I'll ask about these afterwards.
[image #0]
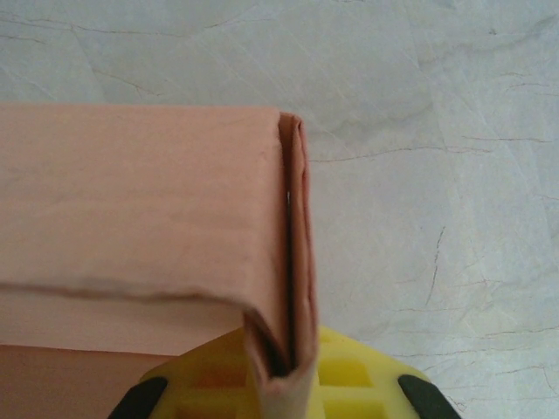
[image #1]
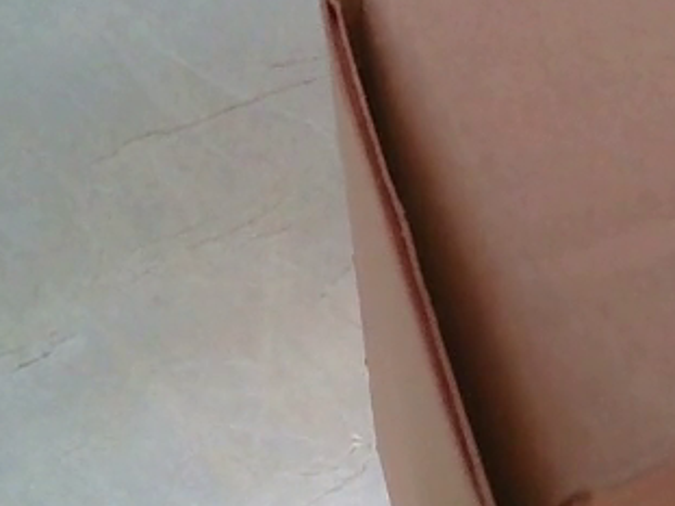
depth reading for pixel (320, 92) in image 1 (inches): 9.9
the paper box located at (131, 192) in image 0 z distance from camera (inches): 4.9
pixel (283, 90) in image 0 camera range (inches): 6.3
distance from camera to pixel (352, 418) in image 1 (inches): 10.6
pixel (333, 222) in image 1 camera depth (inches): 10.2
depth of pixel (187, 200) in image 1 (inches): 9.6
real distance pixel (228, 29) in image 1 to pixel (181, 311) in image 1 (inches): 3.1
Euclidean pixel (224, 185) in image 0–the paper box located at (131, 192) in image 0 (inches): 1.3
